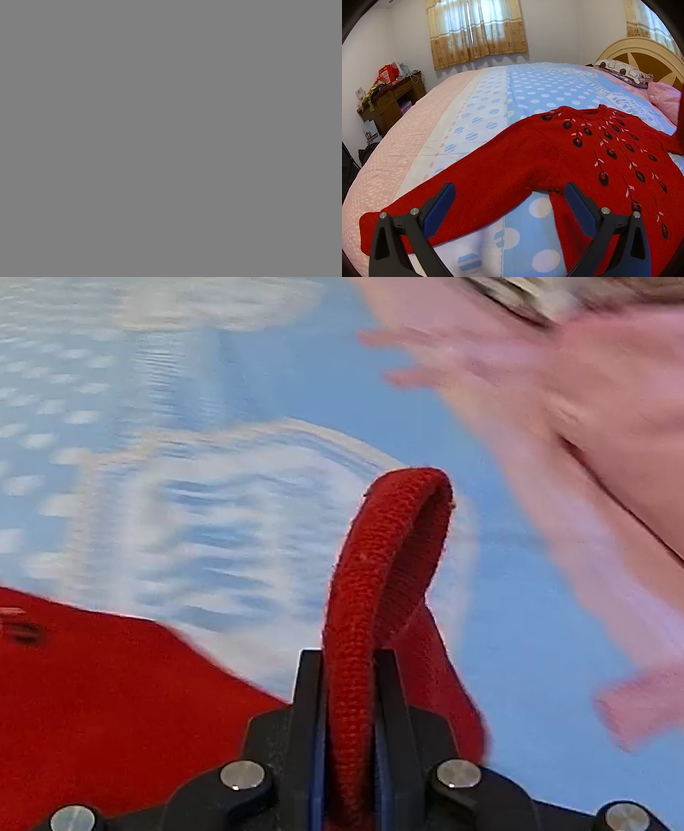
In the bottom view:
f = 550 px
<question>How far is point (376,572) from where the picture was taken?</question>
<answer>~104 millimeters</answer>
<question>Depth estimate for point (6,419), please.</question>
<answer>~522 millimeters</answer>
<question>Point (317,467) is further than point (52,569) by how much?</question>
<answer>~101 millimeters</answer>
<question>Work out how far point (376,572) is from point (13,800).</question>
<answer>~263 millimeters</answer>
<question>Give me the range from the camera to point (13,800).</question>
<answer>~238 millimeters</answer>
<question>Which has the larger distance to the camera, point (494,322) or point (97,647)?</question>
<answer>Point (494,322)</answer>
<question>need distance point (97,647) to point (52,569)</question>
<answer>~96 millimeters</answer>
